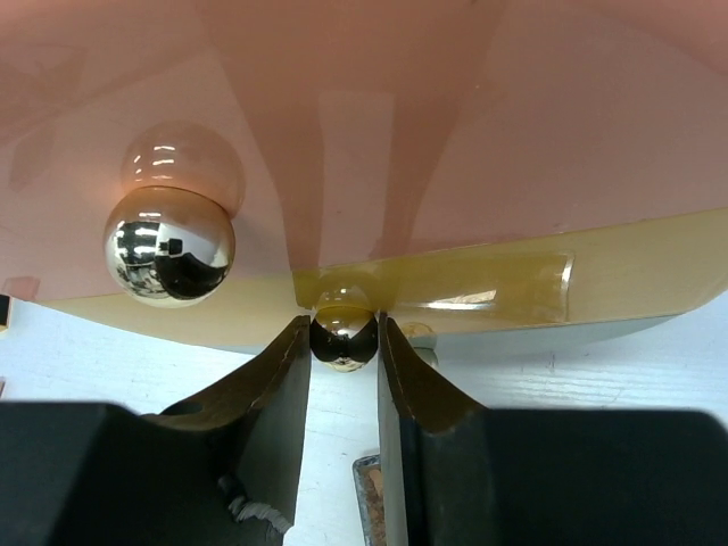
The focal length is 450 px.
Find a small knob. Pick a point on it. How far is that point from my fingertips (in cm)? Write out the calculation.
Where the fingertips would meet: pixel (345, 329), depth ≈ 14.9 cm
Small knob: pixel (167, 238), depth ≈ 8.0 cm
Forward = object depth − fingertip depth = 8.0 − 14.9 = -6.9 cm
Right of the fingertips ≈ -2.9 cm
Down from the fingertips ≈ -2.4 cm
Total distance = √(forward² + right² + down²) = √((-6.9)² + (-2.9)² + (-2.4)²) = 7.9 cm
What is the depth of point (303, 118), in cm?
7.3
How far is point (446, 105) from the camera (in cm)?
7.0
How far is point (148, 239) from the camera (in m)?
0.08
